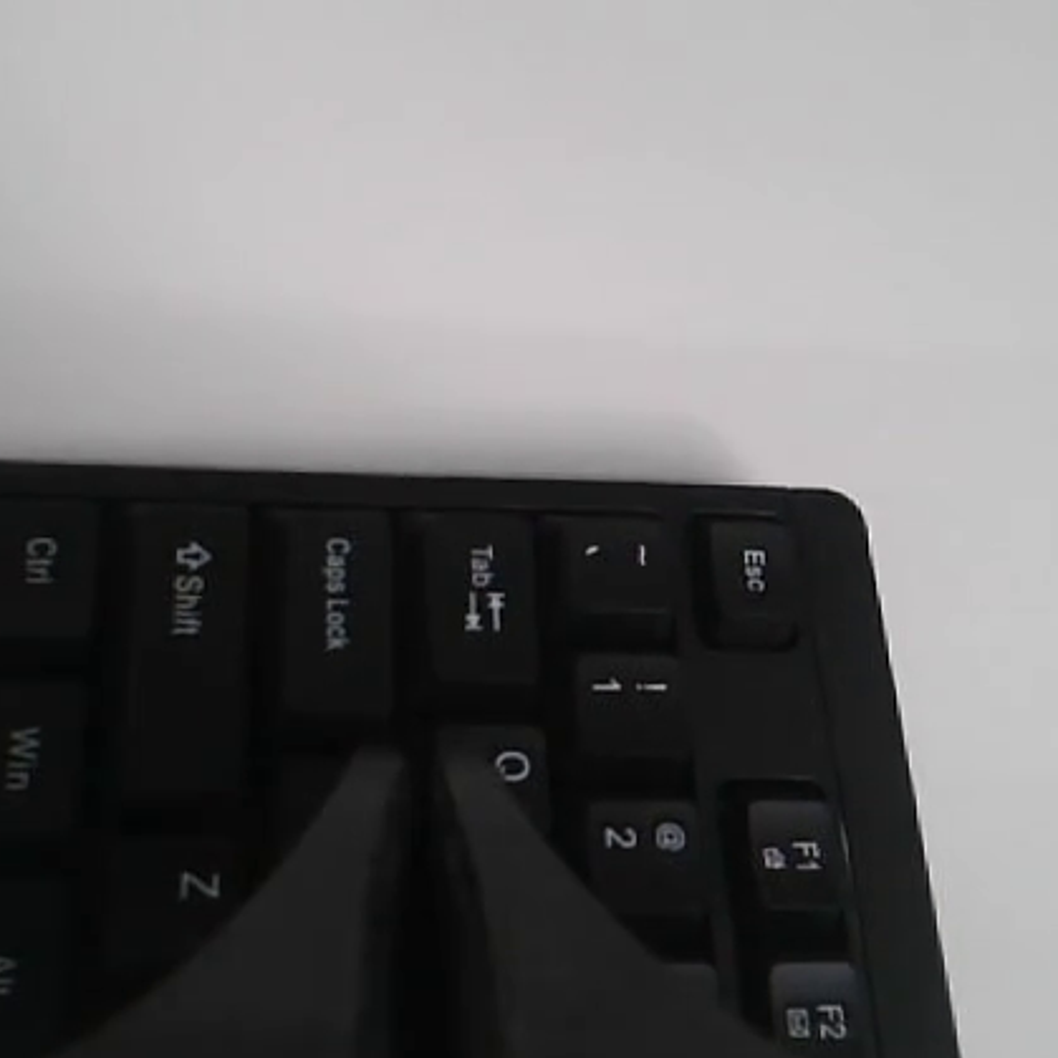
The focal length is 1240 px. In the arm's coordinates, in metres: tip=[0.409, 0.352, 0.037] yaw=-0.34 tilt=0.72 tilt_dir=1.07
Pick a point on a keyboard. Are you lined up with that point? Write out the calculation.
Keyboard: at (97, 683)
Going straight down, the gripper lands at: (352, 931)
Error right in the image: about -0.035 m
Error up in the image: about 0.028 m
Image right, in the arm's axes = (cos(yaw), sin(yaw)) = (cos(-0.34), sin(-0.34)) = (0.943, -0.333)
Image up, in the arm's axes = (-sin(yaw), cos(yaw)) = (0.333, 0.943)
Move = error right * image right + error up * image up = -0.035 * (0.943, -0.333) + 0.028 * (0.333, 0.943) = (-0.024, 0.038) m
Target = tip + move = (0.409, 0.352) + (-0.024, 0.038) = (0.385, 0.390) m
Distance to move = sqrt((-0.024)^2 + 0.038^2) = 0.045 m
Lined up (within 0.02 m)? 0.045 >= 0.02, so no
